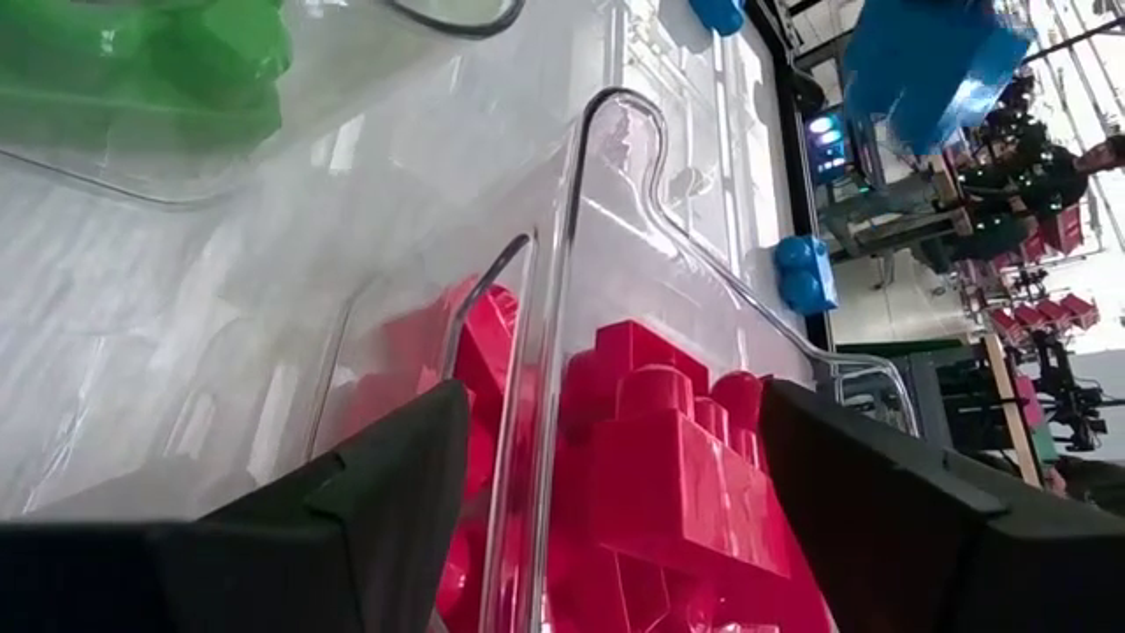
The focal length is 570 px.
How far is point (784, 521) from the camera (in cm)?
22.2
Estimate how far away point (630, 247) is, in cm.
33.0
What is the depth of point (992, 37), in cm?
22.0
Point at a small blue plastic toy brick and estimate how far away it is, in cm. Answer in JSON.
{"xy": [805, 282], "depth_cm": 49.2}
